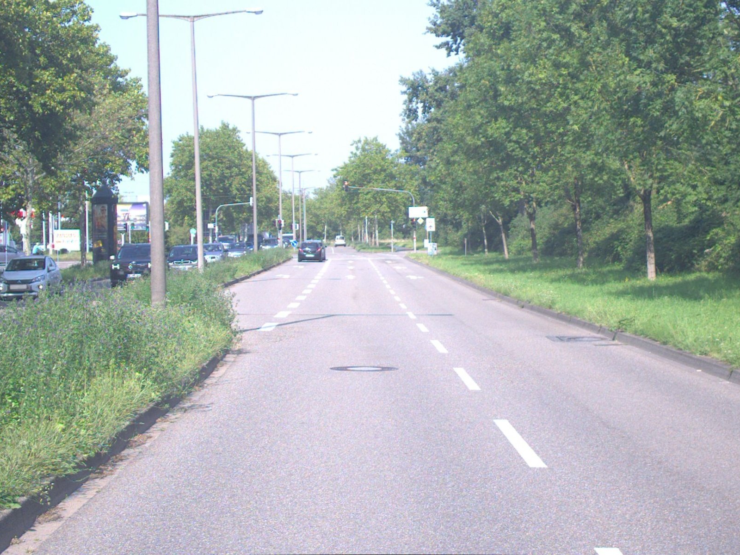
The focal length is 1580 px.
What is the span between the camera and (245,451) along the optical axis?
38.7ft

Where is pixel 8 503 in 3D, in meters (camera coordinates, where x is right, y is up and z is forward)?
(-1.84, -1.15, 8.09)

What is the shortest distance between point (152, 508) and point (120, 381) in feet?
7.76

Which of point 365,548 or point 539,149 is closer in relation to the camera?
point 365,548

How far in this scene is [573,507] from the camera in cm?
937

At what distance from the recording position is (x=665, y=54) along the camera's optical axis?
29948mm

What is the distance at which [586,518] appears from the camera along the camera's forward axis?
8.99m

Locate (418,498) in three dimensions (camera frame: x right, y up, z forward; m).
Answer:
(0.30, -1.35, 9.74)

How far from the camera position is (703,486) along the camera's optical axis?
10308 millimetres

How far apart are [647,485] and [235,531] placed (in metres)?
3.11

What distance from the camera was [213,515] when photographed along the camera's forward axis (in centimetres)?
903

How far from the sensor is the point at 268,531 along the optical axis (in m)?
8.50

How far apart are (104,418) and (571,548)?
161 inches

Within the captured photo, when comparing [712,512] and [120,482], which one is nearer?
[712,512]

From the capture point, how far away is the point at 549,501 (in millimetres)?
9653

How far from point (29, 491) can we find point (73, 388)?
100 inches

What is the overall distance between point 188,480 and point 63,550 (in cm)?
246

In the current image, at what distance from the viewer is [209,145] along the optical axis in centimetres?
5833

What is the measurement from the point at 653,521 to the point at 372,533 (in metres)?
1.65

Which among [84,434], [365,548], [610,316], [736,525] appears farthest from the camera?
[610,316]

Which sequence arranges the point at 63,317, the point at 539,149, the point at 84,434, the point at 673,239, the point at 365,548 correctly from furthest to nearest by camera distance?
the point at 539,149
the point at 673,239
the point at 63,317
the point at 84,434
the point at 365,548

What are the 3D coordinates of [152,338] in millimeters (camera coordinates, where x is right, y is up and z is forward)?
(-1933, -543, 14120)

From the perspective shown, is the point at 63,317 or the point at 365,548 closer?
the point at 365,548
